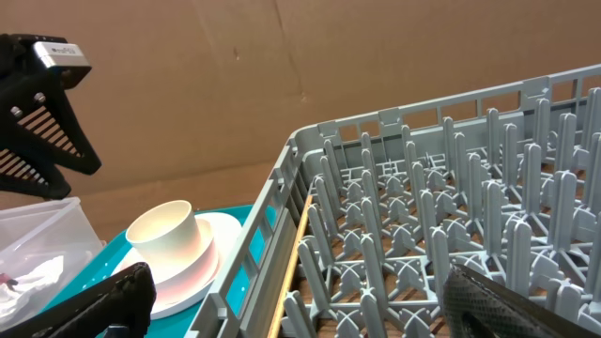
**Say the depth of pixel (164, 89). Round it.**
64 cm

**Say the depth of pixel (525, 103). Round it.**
40 cm

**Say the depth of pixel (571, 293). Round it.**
20 cm

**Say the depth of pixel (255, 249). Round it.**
41 cm

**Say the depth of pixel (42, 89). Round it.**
22 cm

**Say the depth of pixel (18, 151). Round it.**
21 cm

